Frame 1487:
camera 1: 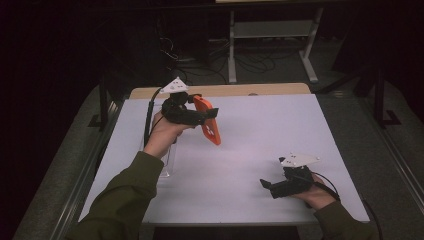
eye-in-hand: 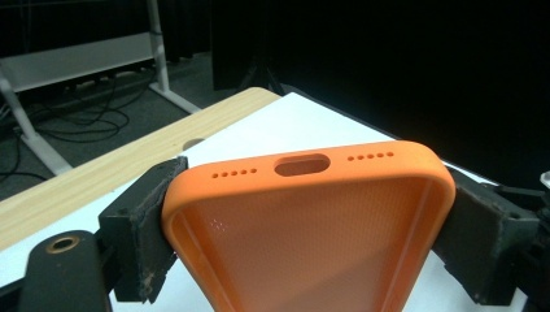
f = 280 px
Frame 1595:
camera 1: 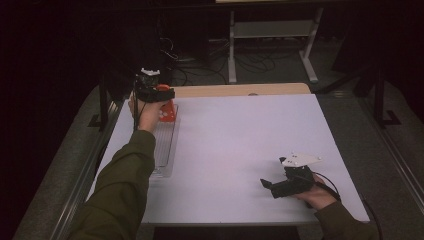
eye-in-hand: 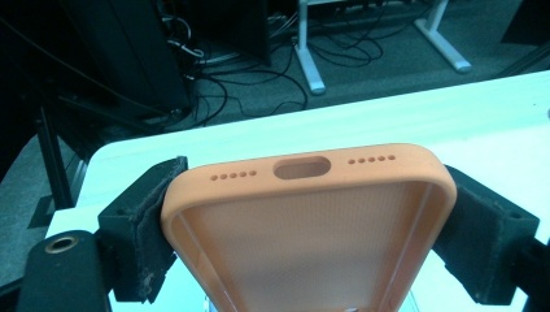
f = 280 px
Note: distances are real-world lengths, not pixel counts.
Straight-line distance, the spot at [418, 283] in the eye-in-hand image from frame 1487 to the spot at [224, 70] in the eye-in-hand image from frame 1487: 1.5 meters.
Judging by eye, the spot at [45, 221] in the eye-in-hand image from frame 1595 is 1.0 meters from the camera.
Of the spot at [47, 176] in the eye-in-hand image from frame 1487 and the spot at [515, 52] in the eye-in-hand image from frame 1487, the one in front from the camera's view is the spot at [515, 52] in the eye-in-hand image from frame 1487.
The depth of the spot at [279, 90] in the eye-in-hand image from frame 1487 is 1.6 meters.
